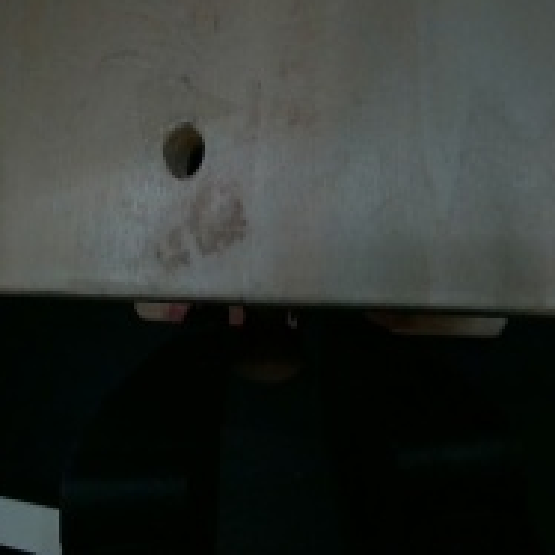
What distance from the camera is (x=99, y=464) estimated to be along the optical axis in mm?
71

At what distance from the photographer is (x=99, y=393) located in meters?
0.186

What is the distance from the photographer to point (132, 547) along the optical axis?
0.070 m

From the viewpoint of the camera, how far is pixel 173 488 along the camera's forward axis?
0.230ft
